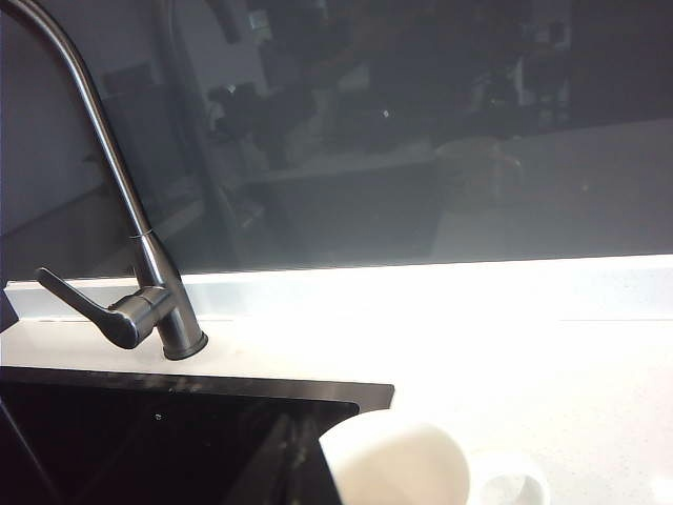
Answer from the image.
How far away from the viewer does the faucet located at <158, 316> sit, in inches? It's roughly 19.0 in from the lens.
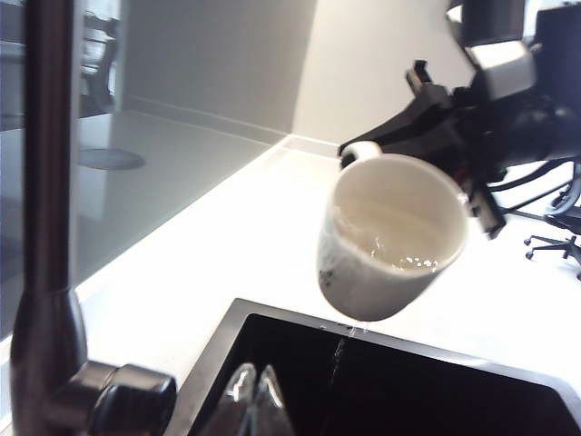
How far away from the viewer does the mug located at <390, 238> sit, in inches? It's roughly 10.7 in from the lens.
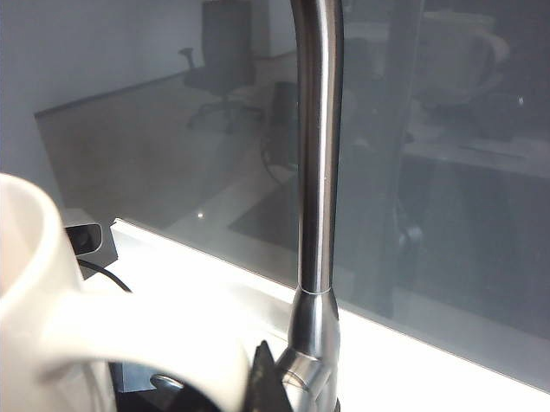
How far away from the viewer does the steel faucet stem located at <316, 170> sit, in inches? It's roughly 9.0 in from the lens.
